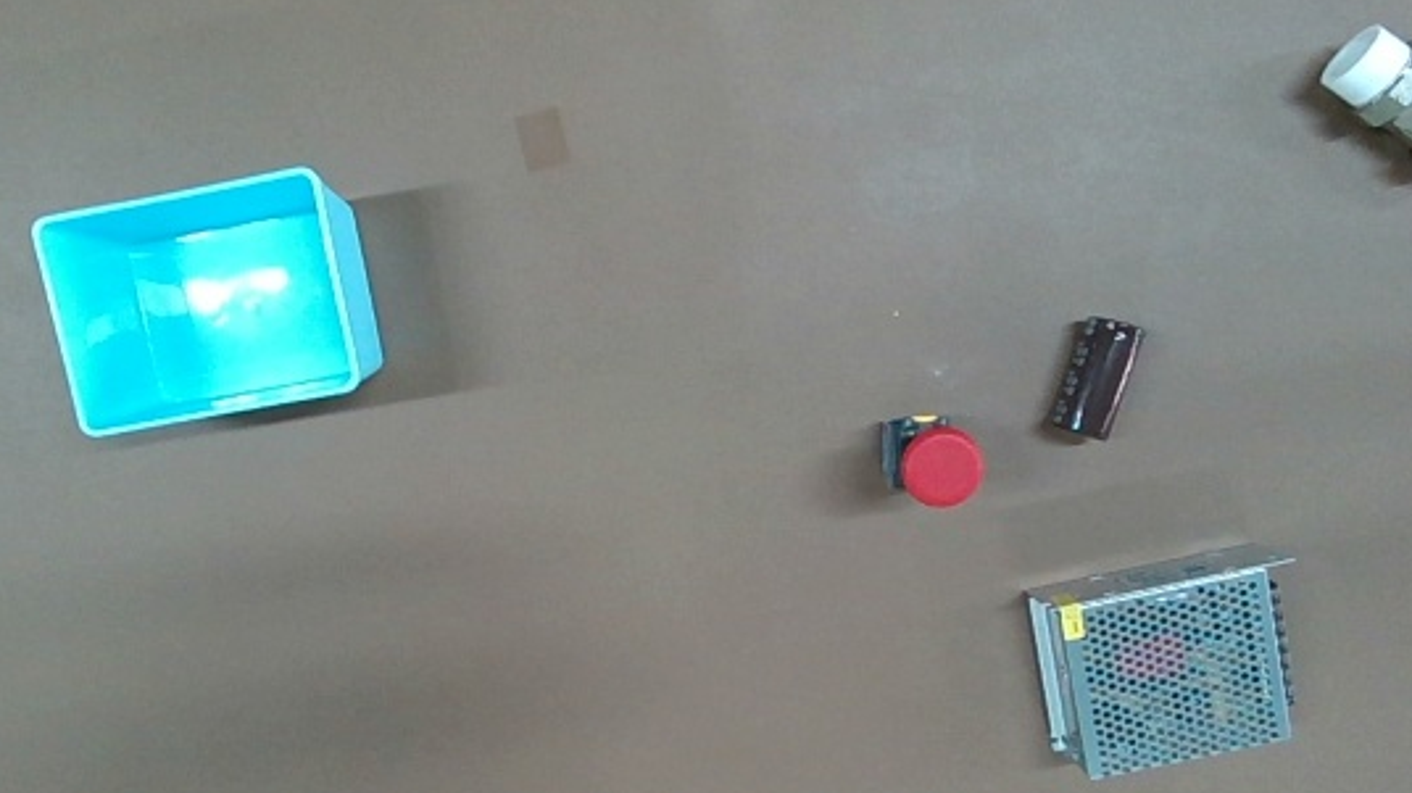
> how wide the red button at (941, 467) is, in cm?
around 3.9 centimeters
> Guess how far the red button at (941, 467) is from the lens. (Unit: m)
around 0.489 meters
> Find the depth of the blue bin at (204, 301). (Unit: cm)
around 56.4 centimeters
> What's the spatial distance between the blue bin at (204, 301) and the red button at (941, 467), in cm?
around 40.4 centimeters
